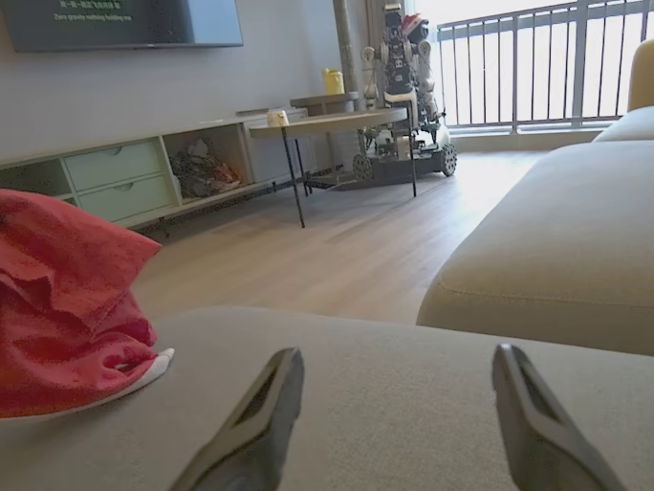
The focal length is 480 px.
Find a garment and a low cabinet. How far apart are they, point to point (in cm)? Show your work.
Garment: pixel (26, 320), depth ≈ 33.3 cm
Low cabinet: pixel (94, 176), depth ≈ 184.5 cm
Difference in the image plane ≈ 100.0 cm
Depth difference = 184.5 - 33.3 = 151.2 cm
Distance = √(difference in the image plane² + depth difference²) = √(100.0² + 151.2²) = 181.3 cm
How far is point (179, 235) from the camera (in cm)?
230.1
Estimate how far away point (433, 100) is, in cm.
264.0
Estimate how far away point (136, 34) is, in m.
2.049
